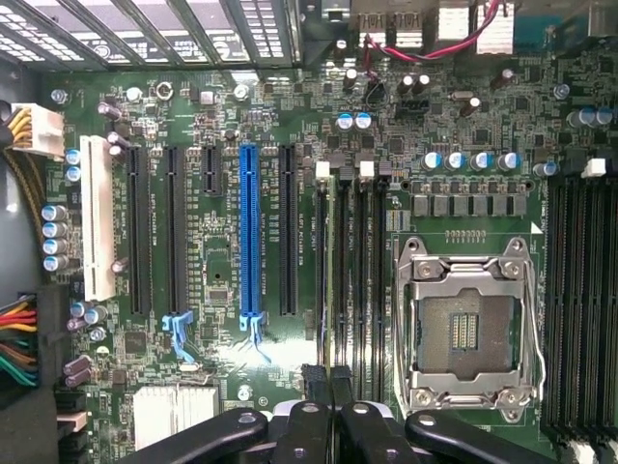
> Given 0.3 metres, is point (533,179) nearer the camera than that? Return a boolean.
true
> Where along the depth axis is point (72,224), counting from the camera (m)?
0.210 metres
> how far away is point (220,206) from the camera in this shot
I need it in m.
0.209 metres
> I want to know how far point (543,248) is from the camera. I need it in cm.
20.6 centimetres
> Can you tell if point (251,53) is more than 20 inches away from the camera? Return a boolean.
false
